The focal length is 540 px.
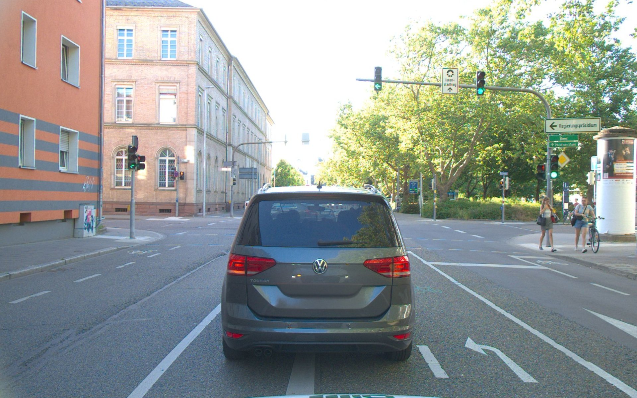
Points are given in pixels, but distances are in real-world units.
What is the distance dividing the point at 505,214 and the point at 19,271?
1403 inches

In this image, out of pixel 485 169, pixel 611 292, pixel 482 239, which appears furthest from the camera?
pixel 485 169

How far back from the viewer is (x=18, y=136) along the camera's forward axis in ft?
47.5

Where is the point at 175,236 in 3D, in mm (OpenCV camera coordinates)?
(-5641, 1482, 20318)

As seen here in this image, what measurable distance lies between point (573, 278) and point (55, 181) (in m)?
14.7

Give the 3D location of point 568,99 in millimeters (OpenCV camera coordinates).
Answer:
(20470, -7706, 44720)

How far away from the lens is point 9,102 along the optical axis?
14.0 m

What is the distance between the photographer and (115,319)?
22.3ft

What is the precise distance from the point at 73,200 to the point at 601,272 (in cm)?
1576

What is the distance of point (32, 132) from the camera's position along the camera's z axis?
15346 millimetres

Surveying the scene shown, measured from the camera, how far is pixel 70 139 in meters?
18.1

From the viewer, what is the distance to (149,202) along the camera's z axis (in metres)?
36.8

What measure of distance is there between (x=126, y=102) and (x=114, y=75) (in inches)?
74.8

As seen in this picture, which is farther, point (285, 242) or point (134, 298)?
point (134, 298)

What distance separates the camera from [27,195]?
1498 cm

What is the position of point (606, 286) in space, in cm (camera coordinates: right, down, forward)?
(557, 169, 1054)

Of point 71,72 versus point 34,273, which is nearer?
point 34,273

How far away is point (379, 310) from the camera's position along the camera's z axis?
172 inches

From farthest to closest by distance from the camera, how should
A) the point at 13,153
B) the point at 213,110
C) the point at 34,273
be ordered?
the point at 213,110, the point at 13,153, the point at 34,273

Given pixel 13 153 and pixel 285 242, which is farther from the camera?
pixel 13 153

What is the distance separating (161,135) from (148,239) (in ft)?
62.4

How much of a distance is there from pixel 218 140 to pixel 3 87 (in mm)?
30772

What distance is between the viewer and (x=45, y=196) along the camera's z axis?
15982 mm
